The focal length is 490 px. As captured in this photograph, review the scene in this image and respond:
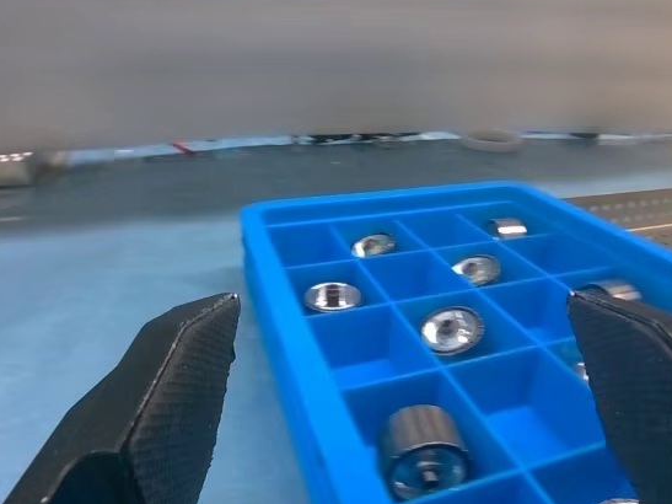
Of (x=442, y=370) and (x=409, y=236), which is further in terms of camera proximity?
(x=409, y=236)

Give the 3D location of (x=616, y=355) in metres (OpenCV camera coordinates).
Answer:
(0.050, 0.019, 0.084)

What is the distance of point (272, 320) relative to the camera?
0.751 ft

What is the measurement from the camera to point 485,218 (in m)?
0.383

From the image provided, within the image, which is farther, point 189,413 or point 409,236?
point 409,236

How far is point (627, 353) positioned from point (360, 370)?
187 mm

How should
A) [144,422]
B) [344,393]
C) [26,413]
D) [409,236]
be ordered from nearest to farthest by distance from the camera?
1. [144,422]
2. [344,393]
3. [26,413]
4. [409,236]

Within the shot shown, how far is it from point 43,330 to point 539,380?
289mm

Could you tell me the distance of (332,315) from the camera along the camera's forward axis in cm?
25.3

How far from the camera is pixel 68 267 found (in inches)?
14.89

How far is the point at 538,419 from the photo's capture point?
0.225 metres

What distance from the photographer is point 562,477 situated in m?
0.166

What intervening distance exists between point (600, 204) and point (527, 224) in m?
0.112

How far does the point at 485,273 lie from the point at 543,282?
3.8cm

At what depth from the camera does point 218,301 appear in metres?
0.096

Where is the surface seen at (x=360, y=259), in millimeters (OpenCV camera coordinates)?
(16, 5, 309)

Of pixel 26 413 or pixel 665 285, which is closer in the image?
pixel 26 413

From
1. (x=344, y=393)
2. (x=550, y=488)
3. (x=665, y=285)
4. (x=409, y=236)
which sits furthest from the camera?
(x=409, y=236)

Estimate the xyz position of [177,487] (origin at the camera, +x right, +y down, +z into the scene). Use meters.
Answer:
(-0.024, 0.035, 0.072)

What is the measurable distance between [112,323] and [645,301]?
0.329 meters

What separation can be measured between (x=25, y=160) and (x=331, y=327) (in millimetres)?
490

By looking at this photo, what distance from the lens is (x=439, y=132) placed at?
76.8cm

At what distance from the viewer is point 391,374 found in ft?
0.843
